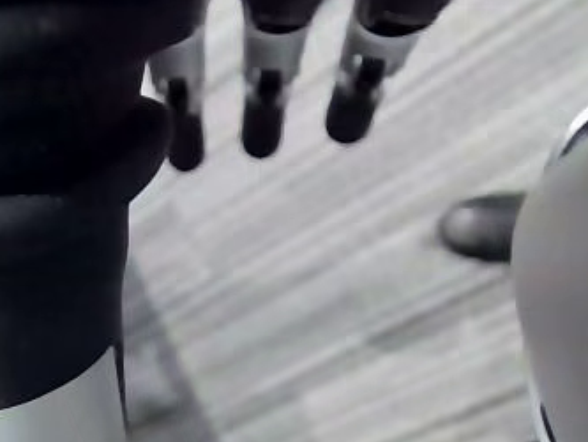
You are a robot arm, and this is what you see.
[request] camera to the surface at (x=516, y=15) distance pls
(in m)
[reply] 0.573 m
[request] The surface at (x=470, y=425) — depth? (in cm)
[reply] 57.1 cm
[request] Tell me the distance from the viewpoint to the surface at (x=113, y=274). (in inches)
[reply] 2.7 in
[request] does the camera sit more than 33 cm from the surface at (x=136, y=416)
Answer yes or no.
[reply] yes
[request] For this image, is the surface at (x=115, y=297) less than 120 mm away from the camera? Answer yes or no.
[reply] yes
